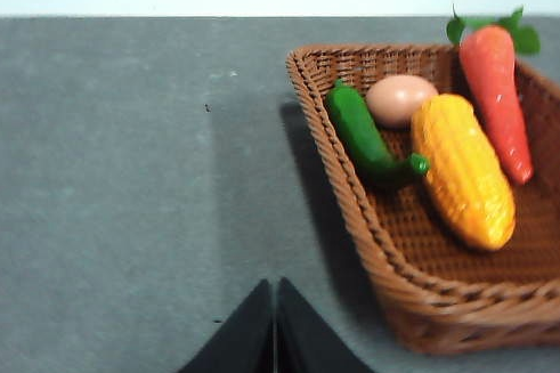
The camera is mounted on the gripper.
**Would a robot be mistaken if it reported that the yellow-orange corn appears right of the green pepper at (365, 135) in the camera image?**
No.

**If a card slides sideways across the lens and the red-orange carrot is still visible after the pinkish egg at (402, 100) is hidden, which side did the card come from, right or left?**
Left.

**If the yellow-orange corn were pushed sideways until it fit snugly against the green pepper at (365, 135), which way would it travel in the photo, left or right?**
Left.

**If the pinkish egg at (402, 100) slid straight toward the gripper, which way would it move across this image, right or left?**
Left.

